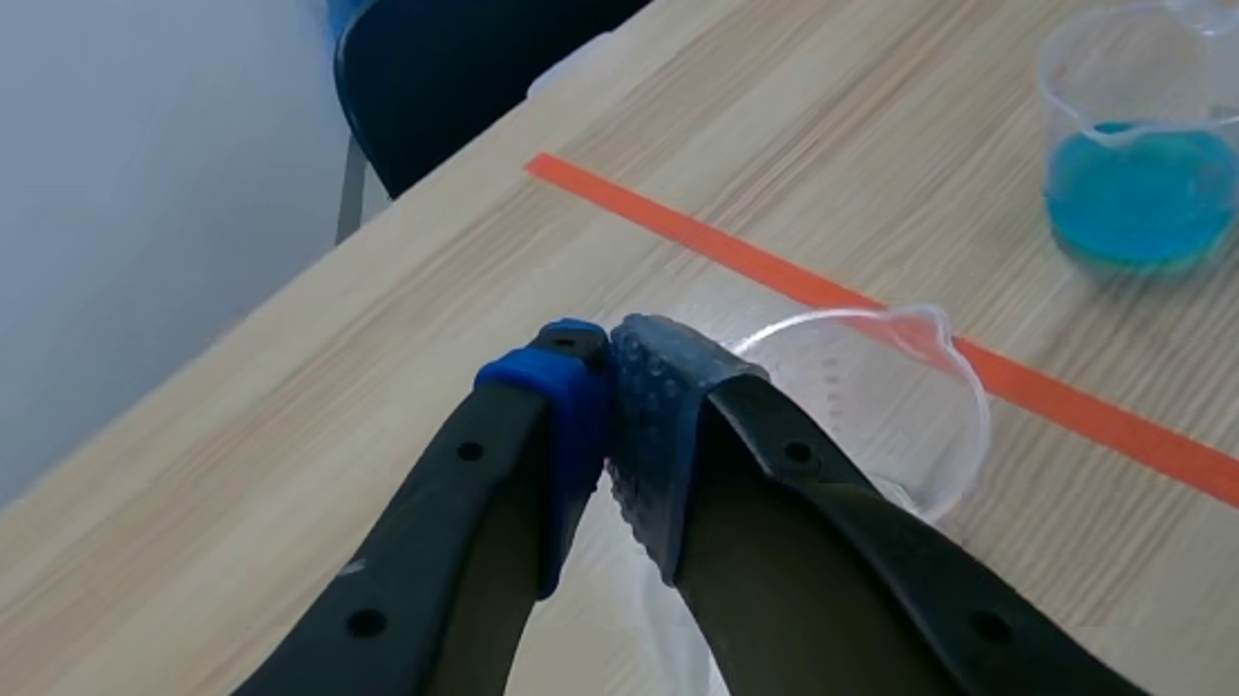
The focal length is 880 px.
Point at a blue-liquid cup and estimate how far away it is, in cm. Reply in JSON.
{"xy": [1146, 79], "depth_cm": 40.7}
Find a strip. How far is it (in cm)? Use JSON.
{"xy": [1199, 466], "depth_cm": 32.8}
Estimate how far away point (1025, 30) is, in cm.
53.1
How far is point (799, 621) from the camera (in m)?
0.084
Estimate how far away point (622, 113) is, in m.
0.604
